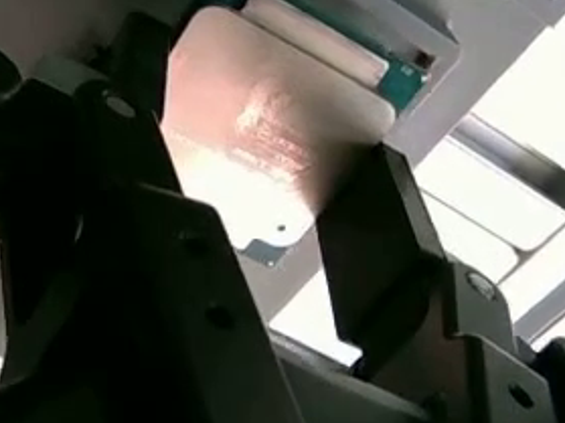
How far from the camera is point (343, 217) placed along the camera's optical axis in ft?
0.497

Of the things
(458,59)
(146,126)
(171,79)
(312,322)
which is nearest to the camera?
(146,126)

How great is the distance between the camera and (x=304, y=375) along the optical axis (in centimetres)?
8.9

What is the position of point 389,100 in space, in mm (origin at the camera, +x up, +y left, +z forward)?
(20, -19, 146)

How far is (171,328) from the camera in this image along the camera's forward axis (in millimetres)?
75

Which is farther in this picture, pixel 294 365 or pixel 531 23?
pixel 531 23

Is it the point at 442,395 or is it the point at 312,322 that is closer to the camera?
the point at 442,395

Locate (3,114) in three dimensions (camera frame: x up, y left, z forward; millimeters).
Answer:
(13, 37, 102)

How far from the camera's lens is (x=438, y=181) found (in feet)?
0.647

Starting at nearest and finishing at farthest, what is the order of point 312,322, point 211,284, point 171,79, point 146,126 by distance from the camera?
point 211,284
point 146,126
point 171,79
point 312,322

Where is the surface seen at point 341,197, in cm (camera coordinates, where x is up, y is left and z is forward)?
(0.3, -1.1, 15.4)

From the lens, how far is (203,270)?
0.085 m

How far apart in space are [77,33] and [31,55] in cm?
1.1

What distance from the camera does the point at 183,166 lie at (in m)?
0.147

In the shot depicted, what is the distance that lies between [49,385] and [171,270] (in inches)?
0.66

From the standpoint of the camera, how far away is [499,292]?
4.96 inches

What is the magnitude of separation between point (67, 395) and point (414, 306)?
0.069 metres

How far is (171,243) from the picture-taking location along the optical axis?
0.280ft

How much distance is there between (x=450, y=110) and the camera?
178 mm

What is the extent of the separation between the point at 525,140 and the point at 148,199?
12.6 cm

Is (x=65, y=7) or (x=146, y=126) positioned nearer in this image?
(x=146, y=126)

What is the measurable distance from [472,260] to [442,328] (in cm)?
10.4
